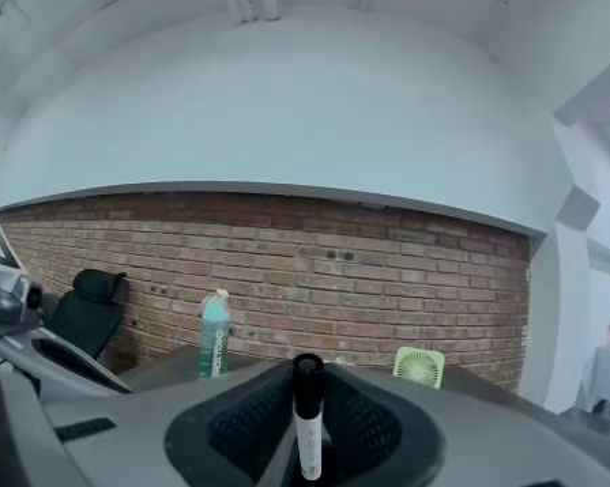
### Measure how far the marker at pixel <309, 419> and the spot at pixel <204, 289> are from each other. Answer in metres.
0.837

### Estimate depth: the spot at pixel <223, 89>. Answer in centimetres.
88.4

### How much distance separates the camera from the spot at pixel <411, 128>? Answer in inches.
31.4

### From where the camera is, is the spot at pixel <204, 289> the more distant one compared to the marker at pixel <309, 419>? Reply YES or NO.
YES

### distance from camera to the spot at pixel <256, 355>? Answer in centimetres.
74.2

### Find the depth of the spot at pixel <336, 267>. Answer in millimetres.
808

